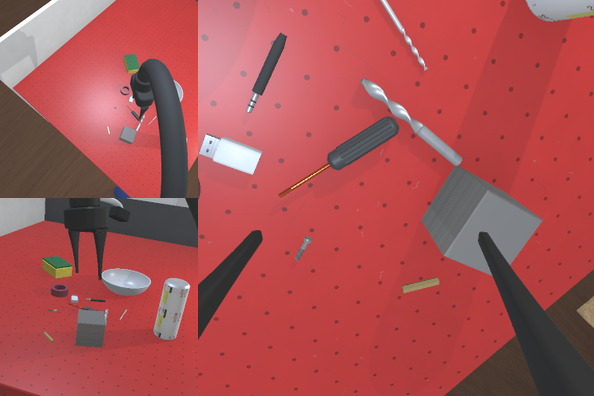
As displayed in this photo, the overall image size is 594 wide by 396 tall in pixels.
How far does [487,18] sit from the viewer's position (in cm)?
21.3

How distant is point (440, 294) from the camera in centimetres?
31.1

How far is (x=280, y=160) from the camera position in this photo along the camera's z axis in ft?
0.728

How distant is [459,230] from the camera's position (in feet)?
0.709

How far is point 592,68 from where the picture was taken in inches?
9.75

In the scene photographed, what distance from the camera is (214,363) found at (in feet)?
0.925

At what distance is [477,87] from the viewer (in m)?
0.232
